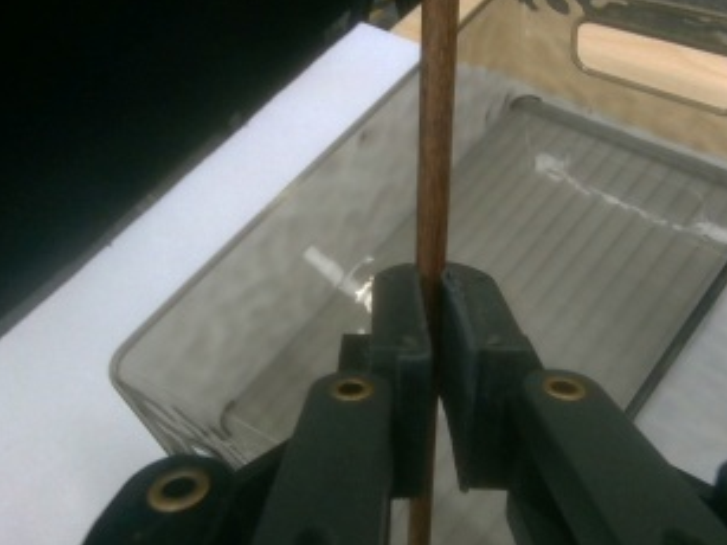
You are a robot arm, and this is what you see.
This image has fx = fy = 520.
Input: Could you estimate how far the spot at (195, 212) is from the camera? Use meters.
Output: Approximately 0.339 m.
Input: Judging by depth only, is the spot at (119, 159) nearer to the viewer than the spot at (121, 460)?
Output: No.
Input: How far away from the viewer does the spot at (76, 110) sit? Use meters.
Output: Approximately 0.803 m.
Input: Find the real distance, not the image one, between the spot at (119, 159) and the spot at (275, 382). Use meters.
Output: Approximately 0.801 m.
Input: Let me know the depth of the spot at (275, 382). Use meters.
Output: Approximately 0.256 m.
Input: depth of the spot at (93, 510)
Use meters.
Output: Approximately 0.253 m.
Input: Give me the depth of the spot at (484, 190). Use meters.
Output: Approximately 0.279 m.
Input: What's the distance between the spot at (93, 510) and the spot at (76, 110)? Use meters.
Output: Approximately 0.729 m.
